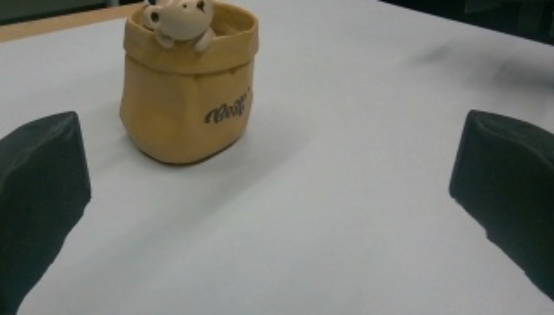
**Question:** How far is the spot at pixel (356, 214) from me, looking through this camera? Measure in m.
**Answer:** The camera is 0.210 m from the spot at pixel (356, 214).

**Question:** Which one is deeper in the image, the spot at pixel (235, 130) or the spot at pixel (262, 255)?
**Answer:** That would be the spot at pixel (235, 130).

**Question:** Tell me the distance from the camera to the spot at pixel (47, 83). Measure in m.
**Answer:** 0.271 m or so.

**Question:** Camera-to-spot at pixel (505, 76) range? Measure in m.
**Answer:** I'd say 0.420 m.

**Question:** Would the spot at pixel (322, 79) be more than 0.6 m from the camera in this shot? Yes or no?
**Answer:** no

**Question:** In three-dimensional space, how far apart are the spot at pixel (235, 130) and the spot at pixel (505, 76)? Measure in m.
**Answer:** 0.340 m

